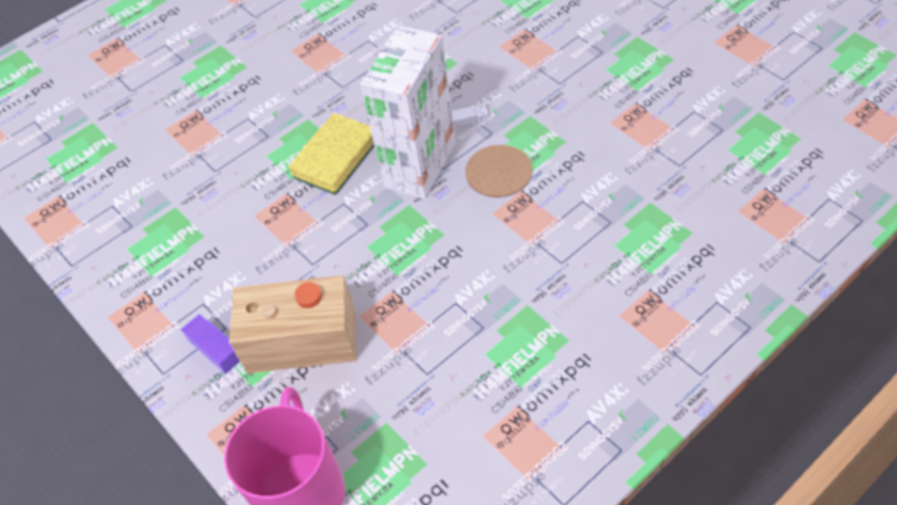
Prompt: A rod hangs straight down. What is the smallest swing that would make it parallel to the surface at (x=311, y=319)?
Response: 90°.

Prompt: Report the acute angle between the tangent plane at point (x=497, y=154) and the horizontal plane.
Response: 0°.

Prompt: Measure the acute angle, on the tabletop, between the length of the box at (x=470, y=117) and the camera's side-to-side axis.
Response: 12°.

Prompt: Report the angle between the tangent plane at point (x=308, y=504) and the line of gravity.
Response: 1°.

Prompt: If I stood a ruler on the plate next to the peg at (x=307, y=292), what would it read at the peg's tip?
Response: 1.0 cm.

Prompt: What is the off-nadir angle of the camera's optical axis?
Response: 37°.

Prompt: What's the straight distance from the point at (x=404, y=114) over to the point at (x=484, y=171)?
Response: 16.9 cm.

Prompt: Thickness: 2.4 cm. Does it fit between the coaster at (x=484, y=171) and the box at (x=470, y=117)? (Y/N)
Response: Y.

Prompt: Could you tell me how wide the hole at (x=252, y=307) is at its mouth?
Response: 1.4 cm.

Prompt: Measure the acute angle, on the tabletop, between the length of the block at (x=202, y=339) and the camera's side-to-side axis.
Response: 43°.

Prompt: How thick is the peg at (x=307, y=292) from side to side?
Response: 2.8 cm.

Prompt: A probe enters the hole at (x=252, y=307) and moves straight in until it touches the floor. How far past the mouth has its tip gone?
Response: 0.9 cm.

